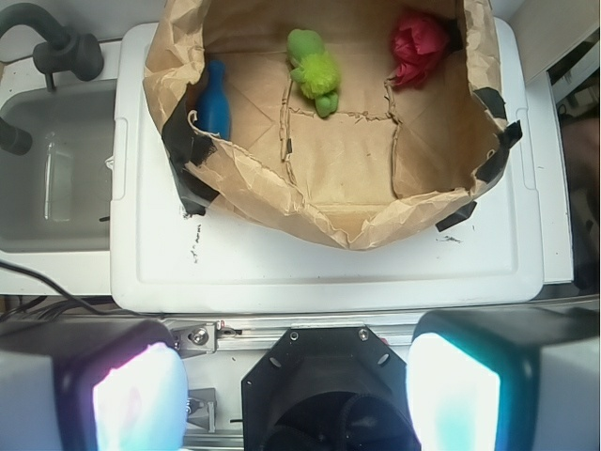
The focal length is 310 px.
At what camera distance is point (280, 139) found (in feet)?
0.959

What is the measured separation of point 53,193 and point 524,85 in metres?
0.493

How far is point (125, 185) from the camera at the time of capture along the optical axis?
0.295 meters

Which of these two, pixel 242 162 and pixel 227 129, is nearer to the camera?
pixel 242 162

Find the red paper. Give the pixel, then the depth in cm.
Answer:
(418, 45), 25.0 cm

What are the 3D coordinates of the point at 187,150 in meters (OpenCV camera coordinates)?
(-0.057, -0.046, 0.178)

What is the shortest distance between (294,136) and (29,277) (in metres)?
0.300

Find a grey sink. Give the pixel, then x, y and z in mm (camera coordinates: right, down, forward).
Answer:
[56, 179], at (-236, -52, 305)

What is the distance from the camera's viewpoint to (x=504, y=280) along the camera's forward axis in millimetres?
278

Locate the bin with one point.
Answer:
[310, 211]

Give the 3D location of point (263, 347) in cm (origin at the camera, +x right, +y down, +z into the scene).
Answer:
(-2.0, 10.6, 27.9)

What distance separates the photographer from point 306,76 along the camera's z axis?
0.877 feet

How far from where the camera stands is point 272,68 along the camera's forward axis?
29.9 cm

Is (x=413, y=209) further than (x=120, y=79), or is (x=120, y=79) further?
(x=120, y=79)

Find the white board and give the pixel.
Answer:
[319, 272]

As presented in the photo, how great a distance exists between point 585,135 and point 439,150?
16.8 cm

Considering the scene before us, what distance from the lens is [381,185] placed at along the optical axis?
0.288 metres

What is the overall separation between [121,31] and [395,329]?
411 millimetres

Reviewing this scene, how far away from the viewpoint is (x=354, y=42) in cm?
29.9

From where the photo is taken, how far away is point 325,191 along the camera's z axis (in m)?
0.287
